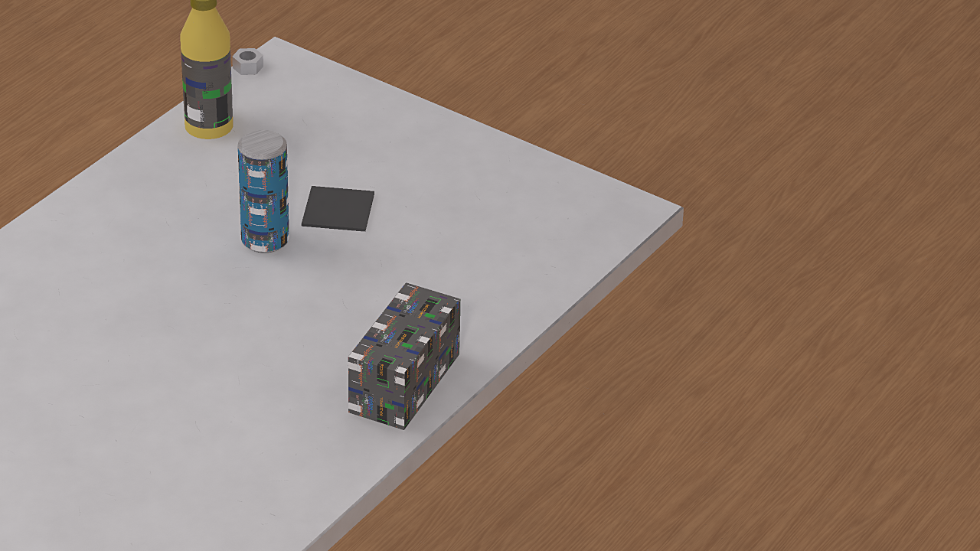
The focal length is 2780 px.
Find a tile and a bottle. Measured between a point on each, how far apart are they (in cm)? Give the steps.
Tile: at (338, 208), depth ≈ 313.0 cm
Bottle: at (206, 72), depth ≈ 317.9 cm
Difference in the image plane ≈ 21.9 cm
Depth difference = 317.9 - 313.0 = 4.9 cm
Distance = sqrt(difference in the image plane^2 + depth difference^2) = sqrt(21.9^2 + 4.9^2) = 22.4 cm
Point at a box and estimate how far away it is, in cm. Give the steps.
Position in the image: (403, 356)
Opposite edges: (359, 415), (447, 295)
Size in the image = sqrt((447 - 359)^2 + (415 - 295)^2) = 149 px
Real size ≈ 15.7 cm
Distance from the camera = focal length * real size / size in the image = 2780 * 15.7 / 149 = 292.9 cm
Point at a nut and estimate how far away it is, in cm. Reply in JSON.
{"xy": [247, 61], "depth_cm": 333.6}
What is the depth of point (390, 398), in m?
2.820
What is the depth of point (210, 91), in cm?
319.6
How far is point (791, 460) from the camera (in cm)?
399.1
